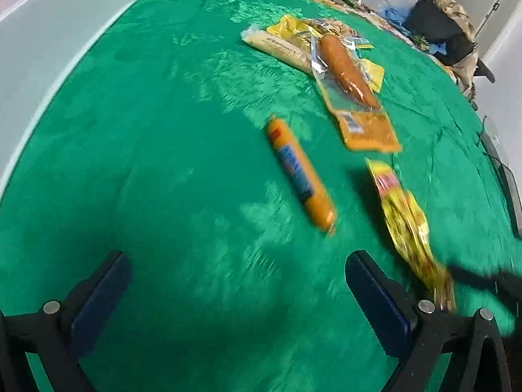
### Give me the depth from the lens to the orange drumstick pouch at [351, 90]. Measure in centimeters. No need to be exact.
~25 centimetres

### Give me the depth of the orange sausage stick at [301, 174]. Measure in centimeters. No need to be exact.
~17 centimetres

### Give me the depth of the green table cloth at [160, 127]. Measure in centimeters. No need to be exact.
~18 centimetres

